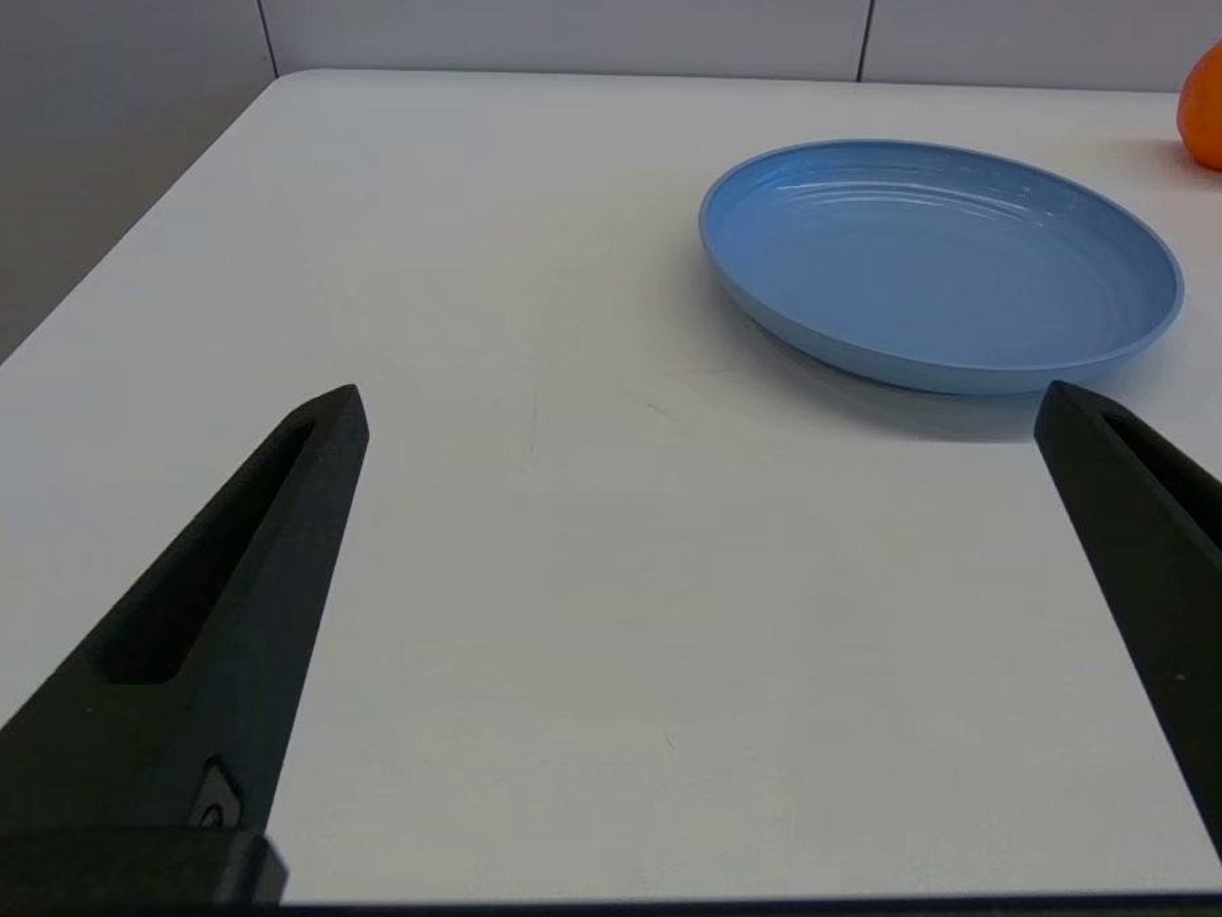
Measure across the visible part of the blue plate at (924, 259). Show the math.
Real span ~ 19.2 cm
Edges: (701, 233), (1179, 305)
Span in pixels = sqrt((1179 - 701)**2 + (305 - 233)**2) = 483 px
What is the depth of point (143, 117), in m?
0.615
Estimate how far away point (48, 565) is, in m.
0.259
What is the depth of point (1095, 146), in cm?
51.9
